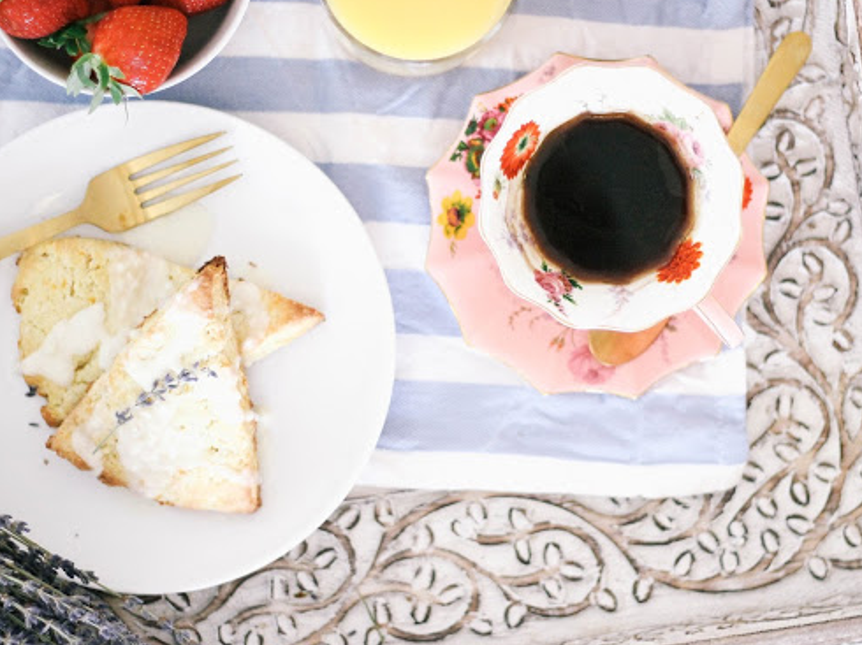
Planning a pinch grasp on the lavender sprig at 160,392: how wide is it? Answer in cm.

0.8 centimeters

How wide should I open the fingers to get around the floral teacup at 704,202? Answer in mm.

104 millimeters

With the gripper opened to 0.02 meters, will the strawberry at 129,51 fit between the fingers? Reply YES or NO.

NO

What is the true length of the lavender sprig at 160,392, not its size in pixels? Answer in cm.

5.4 centimeters

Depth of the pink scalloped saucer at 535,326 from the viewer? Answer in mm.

623 millimeters

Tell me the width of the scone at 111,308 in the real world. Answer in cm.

7.4 centimeters

